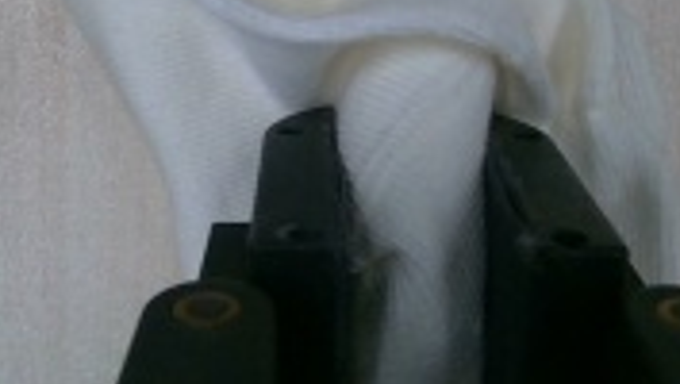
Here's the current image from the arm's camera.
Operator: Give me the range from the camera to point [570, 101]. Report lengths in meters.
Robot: 0.094 meters
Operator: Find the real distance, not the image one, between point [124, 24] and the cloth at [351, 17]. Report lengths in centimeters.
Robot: 2.6 centimeters
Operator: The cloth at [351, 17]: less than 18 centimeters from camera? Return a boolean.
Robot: True
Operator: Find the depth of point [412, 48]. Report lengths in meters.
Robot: 0.087 meters
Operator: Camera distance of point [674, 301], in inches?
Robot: 2.7 inches
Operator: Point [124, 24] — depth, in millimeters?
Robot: 92 millimeters
